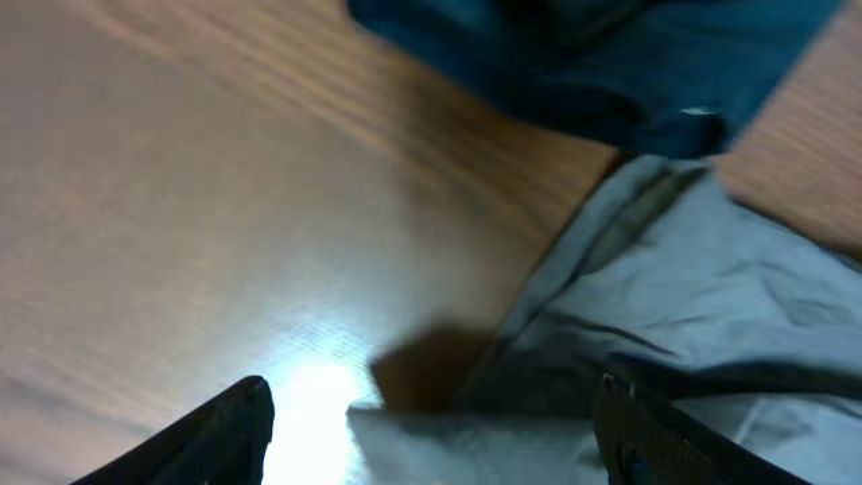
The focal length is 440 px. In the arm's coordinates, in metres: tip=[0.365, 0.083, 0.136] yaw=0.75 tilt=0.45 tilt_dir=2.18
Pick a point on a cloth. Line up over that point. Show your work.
Cloth: pixel (678, 283)
Spot straight below the gripper: (414, 301)
Error right in the image ≈ 0.148 m
Error up in the image ≈ 0.011 m
Image right, in the arm's axes = (cos(yaw), sin(yaw)) = (cos(0.75), sin(0.75)) = (0.732, 0.682)
Image up, in the arm's axes = (-sin(yaw), cos(yaw)) = (-0.682, 0.732)
Move = error right · image right + error up · image up = 0.148 · (0.732, 0.682) + 0.011 · (-0.682, 0.732) = (0.101, 0.109) m
New position = tip + move = (0.365, 0.083) + (0.101, 0.109) = (0.466, 0.192) m
Distance to move = √(0.101² + 0.109²) = 0.149 m
Lined up already (within 0.02 m)? 0.149 ≥ 0.02, so no
